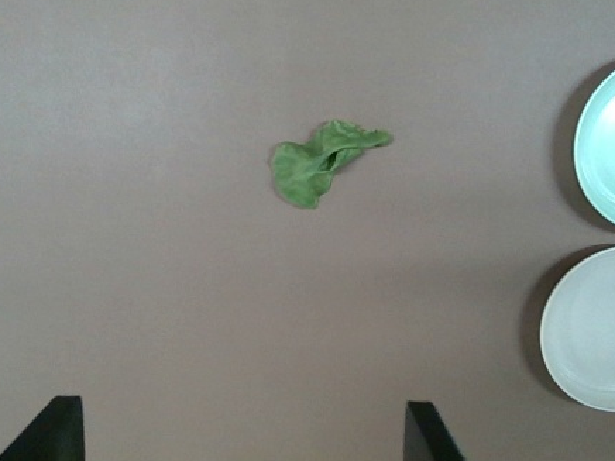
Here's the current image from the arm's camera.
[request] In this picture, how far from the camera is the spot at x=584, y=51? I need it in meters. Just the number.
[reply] 0.60
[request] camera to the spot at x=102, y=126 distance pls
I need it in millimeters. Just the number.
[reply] 601
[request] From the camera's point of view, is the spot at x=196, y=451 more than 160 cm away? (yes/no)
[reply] no
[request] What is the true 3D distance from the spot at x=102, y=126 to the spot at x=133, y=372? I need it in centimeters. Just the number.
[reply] 30
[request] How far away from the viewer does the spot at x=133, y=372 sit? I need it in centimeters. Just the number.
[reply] 65
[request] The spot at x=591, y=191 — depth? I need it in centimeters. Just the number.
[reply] 61
